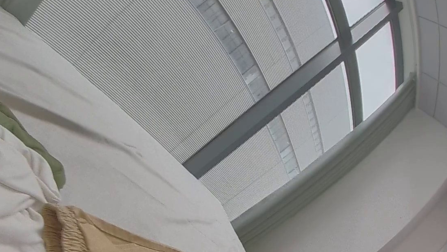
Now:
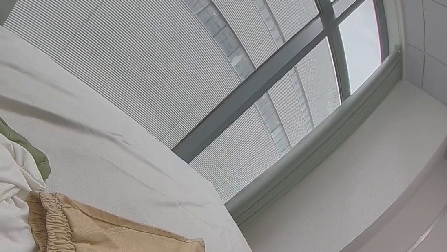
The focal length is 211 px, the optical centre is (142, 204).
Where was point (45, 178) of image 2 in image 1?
[59, 189]
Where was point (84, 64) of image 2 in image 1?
[101, 72]
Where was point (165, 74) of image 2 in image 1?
[181, 89]
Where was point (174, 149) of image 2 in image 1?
[185, 164]
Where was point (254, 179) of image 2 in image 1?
[261, 199]
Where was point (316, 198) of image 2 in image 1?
[322, 222]
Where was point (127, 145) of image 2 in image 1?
[140, 157]
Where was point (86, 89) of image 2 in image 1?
[102, 98]
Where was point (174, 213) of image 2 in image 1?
[183, 230]
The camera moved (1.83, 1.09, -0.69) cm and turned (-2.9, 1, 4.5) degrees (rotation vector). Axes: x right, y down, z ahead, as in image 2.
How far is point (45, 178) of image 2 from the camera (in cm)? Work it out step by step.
Same point in image 1: (59, 189)
Lens distortion: too large to triangulate
Depth by eye ≈ 30.4 cm
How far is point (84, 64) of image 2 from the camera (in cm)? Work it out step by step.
Same point in image 1: (101, 72)
Lens distortion: too large to triangulate
Depth by eye ≈ 100.8 cm
